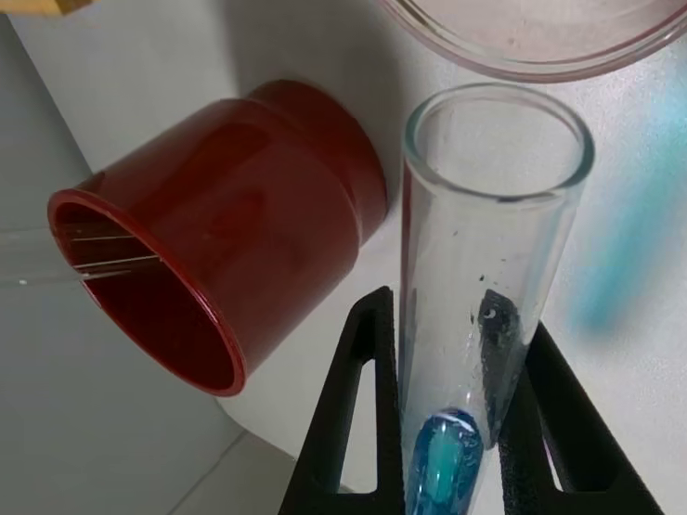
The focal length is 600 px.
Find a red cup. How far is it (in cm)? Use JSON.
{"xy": [247, 195], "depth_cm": 17.8}
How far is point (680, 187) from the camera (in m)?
0.161
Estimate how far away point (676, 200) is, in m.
0.164
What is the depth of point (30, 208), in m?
0.348
